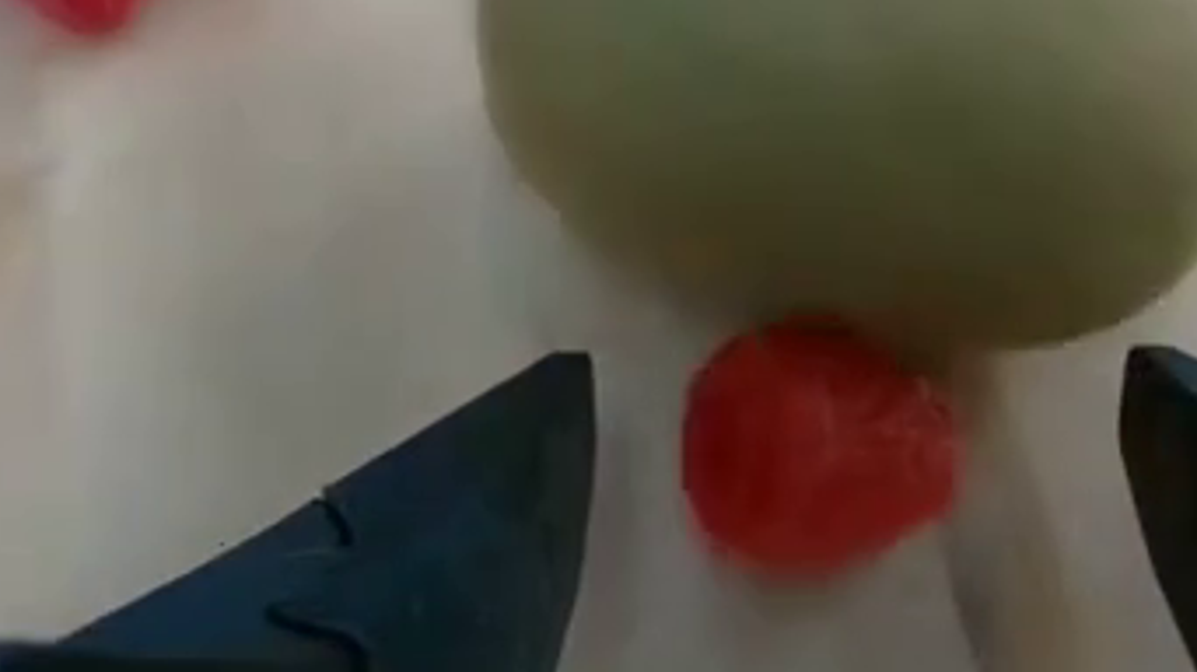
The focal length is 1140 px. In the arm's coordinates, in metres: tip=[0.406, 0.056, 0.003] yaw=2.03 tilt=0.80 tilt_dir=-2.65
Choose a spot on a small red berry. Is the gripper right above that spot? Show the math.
Small red berry: at (820, 428)
Spot straight below the gripper: (882, 414)
Offset right in the picture ≈ -0.006 m
Offset up in the picture ≈ -0.003 m
Picture right, in the arm's axes = (cos(yaw), sin(yaw)) = (cos(2.03), sin(2.03)) = (-0.443, 0.896)
Picture up, in the arm's axes = (-sin(yaw), cos(yaw)) = (-0.896, -0.443)
Move = offset right × picture right + offset up × picture up = -0.006 × (-0.443, 0.896) + (-0.003) × (-0.896, -0.443) = (0.005, -0.004) m
Goal = tip + move = (0.406, 0.056) + (0.005, -0.004) = (0.411, 0.052) m
Distance to move = √(0.005² + (-0.004)²) = 0.006 m
Lined up (within 0.02 m)? 0.006 < 0.02, so yes
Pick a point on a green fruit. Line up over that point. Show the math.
Green fruit: at (866, 61)
Spot straight below the gripper: (882, 414)
Offset right in the picture ≈ -0.002 m
Offset up in the picture ≈ 0.021 m
Picture right, in the arm's axes = (cos(yaw), sin(yaw)) = (cos(2.03), sin(2.03)) = (-0.443, 0.896)
Picture up, in the arm's axes = (-sin(yaw), cos(yaw)) = (-0.896, -0.443)
Move = offset right × picture right + offset up × picture up = -0.002 × (-0.443, 0.896) + 0.021 × (-0.896, -0.443) = (-0.018, -0.011) m
Goal = tip + move = (0.406, 0.056) + (-0.018, -0.011) = (0.388, 0.045) m
Distance to move = √((-0.018)² + (-0.011)²) = 0.021 m
Lined up before moving (within 0.02 m)? 0.021 ≥ 0.02, so no
